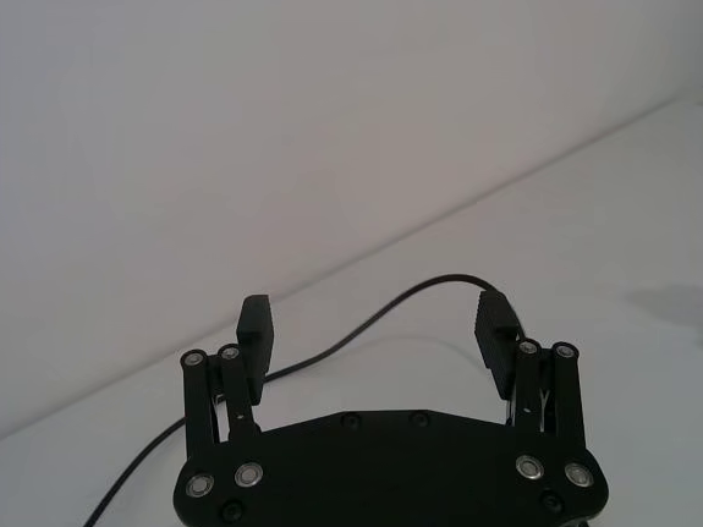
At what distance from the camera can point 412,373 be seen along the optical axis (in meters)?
0.357

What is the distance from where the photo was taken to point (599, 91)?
2.082ft

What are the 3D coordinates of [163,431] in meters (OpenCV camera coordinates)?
(-0.143, 0.127, 0.366)

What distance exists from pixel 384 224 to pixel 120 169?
0.258 metres

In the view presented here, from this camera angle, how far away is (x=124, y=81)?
0.339 metres

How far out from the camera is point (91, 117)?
0.335 metres

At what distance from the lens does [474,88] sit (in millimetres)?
513

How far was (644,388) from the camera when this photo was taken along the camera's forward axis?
29.6cm

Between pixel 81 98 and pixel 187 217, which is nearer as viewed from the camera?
pixel 81 98

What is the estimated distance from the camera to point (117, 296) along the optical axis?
383mm

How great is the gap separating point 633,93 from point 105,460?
777mm

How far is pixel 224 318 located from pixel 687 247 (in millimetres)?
420

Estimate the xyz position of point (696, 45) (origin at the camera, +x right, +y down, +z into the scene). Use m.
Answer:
(0.535, -0.338, 0.730)

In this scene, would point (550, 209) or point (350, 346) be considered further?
point (550, 209)

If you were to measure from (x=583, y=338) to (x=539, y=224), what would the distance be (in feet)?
0.606

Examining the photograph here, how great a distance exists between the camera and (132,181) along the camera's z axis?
0.362m

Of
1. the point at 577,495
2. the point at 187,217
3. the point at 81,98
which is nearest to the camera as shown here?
the point at 577,495

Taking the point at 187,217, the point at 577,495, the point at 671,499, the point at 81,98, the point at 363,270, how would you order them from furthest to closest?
the point at 363,270, the point at 187,217, the point at 81,98, the point at 671,499, the point at 577,495

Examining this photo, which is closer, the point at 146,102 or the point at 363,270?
the point at 146,102

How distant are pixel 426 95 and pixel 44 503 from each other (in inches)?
18.25

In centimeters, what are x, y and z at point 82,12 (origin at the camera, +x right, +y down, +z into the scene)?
(-17.6, -16.4, 31.4)

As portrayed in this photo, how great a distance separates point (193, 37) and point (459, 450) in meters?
0.352

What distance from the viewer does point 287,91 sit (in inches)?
15.95
